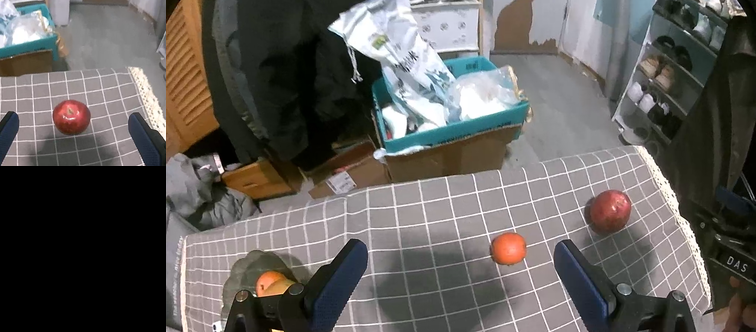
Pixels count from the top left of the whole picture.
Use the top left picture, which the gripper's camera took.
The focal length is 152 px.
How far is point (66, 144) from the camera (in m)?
0.280
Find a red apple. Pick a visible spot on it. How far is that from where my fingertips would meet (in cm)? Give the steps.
Where the fingertips would meet: at (75, 115), depth ≈ 12.9 cm
Red apple: at (72, 117), depth ≈ 25.9 cm
Forward = object depth - fingertip depth = 25.9 - 12.9 = 13.0 cm
Right of the fingertips ≈ -0.4 cm
Down from the fingertips ≈ 4.1 cm
Distance = √(forward² + right² + down²) = √(13.0² + (-0.4)² + 4.1²) = 13.6 cm
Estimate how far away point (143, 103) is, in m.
0.316
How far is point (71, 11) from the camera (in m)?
1.419
